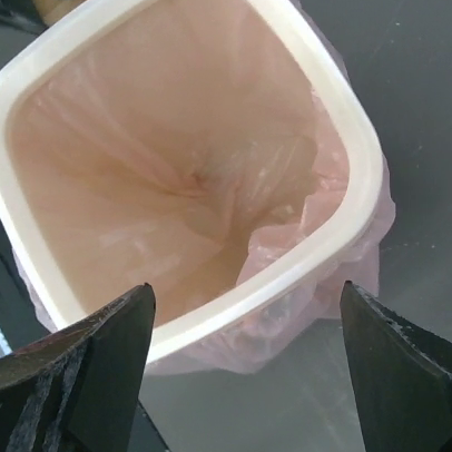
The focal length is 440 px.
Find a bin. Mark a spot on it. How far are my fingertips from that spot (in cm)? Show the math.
Where the fingertips would meet: pixel (247, 293), depth ≈ 14.9 cm
Bin: pixel (177, 141), depth ≈ 42.8 cm
Forward = object depth - fingertip depth = 42.8 - 14.9 = 27.9 cm
Right of the fingertips ≈ -7.6 cm
Down from the fingertips ≈ -11.1 cm
Straight-line distance = √(forward² + right² + down²) = √(27.9² + (-7.6)² + (-11.1)²) = 31.0 cm
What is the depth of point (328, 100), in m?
0.229
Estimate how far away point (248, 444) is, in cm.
49.4
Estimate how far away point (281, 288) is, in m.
0.224
